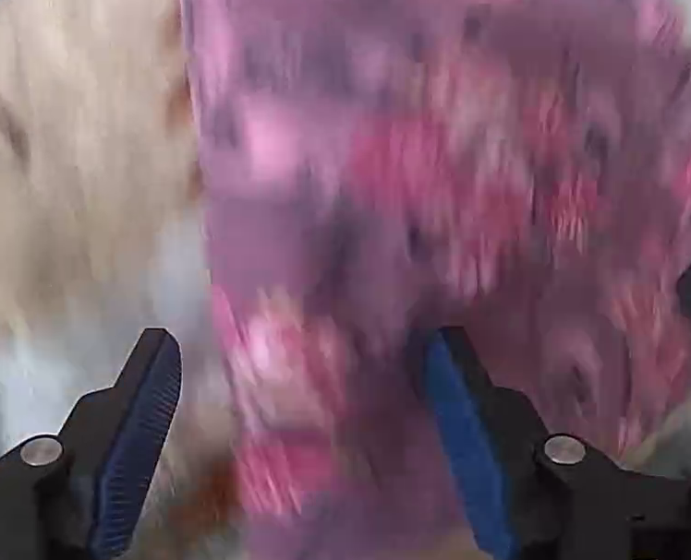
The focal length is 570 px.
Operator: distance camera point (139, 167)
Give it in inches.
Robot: 5.0 in
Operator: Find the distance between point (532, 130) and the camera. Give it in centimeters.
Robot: 14.0 cm
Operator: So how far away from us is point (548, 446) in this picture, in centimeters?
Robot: 8.0 cm
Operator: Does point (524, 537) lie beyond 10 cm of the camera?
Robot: No
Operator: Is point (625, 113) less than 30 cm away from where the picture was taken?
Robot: Yes
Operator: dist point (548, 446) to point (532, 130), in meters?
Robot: 0.090 m
